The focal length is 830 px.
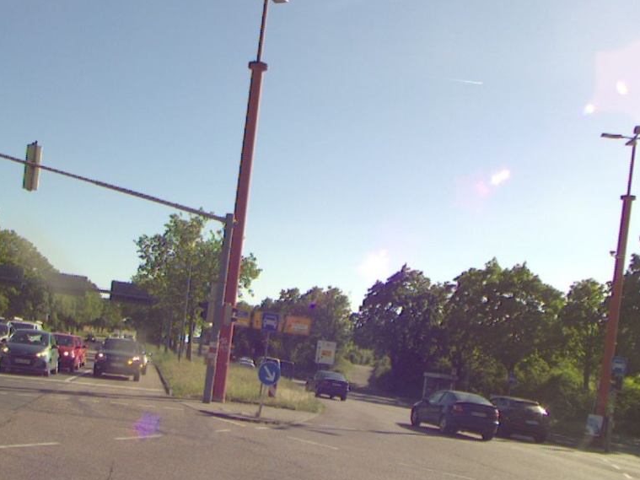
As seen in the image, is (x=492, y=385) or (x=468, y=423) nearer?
(x=468, y=423)

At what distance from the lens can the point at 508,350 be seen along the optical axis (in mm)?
64363

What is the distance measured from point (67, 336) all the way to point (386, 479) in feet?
101

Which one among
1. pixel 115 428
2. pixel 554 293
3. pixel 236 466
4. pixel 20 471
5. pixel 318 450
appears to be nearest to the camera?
pixel 20 471

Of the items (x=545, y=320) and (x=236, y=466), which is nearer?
(x=236, y=466)

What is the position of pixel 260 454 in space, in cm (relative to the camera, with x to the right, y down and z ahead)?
(-96, 333, 1317)

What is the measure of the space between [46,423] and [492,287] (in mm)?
54719

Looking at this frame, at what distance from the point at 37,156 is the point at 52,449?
12628mm

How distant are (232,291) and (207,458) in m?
13.9

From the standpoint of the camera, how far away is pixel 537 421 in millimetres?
31151

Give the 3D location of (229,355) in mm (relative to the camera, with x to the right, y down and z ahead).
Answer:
(-2789, 3393, 25286)

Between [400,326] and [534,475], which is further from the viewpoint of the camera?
[400,326]

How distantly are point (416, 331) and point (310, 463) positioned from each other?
2475 inches

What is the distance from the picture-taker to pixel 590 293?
54.9m

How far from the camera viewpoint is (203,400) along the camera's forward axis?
2517 cm

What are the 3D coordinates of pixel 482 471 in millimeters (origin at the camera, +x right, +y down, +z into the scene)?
(3131, 4294, 16007)

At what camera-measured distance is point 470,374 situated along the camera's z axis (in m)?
72.4

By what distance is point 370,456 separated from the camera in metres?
15.7

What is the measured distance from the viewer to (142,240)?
195 ft

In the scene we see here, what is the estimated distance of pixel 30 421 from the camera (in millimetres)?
13536

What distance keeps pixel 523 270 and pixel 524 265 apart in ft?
1.35

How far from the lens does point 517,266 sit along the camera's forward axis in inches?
2649

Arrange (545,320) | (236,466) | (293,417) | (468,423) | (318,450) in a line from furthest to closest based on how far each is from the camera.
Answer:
(545,320)
(468,423)
(293,417)
(318,450)
(236,466)
